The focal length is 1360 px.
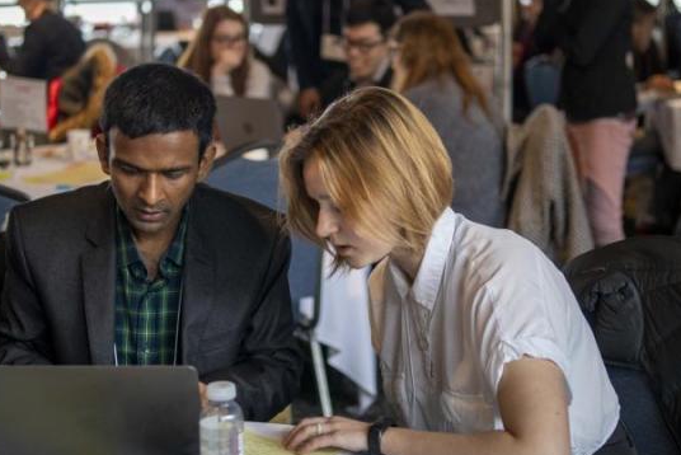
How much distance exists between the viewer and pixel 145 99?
7.32 feet

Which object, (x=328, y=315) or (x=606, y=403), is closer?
(x=606, y=403)

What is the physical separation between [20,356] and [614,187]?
368cm

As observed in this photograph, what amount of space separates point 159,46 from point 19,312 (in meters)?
7.99

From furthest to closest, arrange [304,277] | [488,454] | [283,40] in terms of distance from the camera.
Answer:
1. [283,40]
2. [304,277]
3. [488,454]

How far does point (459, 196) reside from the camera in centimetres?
453

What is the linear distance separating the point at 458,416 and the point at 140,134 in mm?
702

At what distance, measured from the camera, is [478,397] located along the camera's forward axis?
1953 millimetres

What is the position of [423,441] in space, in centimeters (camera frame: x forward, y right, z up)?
(188, 11, -29)

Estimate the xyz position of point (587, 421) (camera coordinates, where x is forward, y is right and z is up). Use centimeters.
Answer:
(199, 36, -28)

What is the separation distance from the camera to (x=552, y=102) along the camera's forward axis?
8.24 metres

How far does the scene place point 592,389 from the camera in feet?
6.58

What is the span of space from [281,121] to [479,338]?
3.57 metres

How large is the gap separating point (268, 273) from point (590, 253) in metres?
0.57

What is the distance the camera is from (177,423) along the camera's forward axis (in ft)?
6.02

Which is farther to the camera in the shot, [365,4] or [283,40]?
[283,40]

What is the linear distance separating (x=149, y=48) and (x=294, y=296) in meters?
3.20

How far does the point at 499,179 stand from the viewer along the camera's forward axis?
4551 millimetres

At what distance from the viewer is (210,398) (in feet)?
5.71

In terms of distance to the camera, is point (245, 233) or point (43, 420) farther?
point (245, 233)

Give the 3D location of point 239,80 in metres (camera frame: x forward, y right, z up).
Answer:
(6.05, -0.45, 0.65)

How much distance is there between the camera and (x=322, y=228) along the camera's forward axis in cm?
195

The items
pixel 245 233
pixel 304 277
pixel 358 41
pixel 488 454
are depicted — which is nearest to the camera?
pixel 488 454
